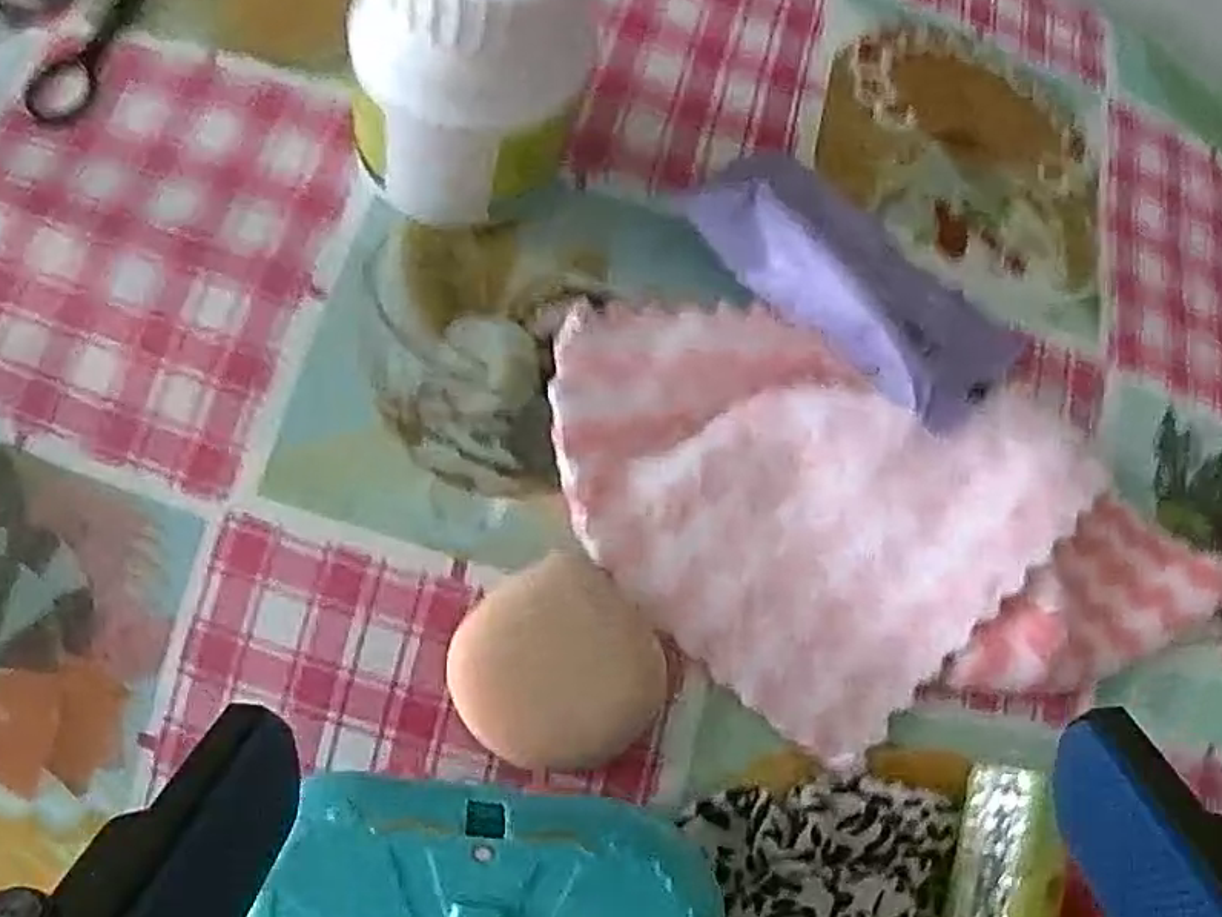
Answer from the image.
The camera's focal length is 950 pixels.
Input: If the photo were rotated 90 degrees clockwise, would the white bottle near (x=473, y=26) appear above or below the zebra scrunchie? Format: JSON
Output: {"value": "above"}
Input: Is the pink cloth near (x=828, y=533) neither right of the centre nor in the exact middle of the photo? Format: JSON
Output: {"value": "no"}
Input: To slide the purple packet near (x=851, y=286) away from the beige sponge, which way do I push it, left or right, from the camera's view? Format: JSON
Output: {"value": "right"}
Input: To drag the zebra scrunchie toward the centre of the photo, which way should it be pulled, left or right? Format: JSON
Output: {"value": "left"}
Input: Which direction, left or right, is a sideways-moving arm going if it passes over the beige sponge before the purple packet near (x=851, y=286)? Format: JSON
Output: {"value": "right"}
